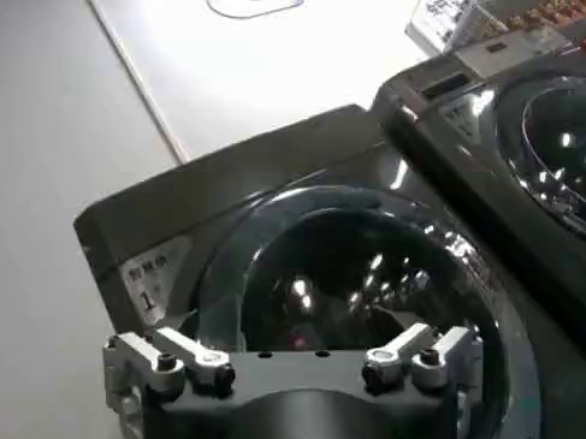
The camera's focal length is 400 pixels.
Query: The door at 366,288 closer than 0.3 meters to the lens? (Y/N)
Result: N
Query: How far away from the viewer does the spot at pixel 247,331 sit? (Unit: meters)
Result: 0.62
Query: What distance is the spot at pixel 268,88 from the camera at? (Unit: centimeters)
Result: 213
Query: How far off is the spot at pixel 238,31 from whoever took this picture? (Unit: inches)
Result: 93
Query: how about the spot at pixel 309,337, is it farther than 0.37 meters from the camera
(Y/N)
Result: Y
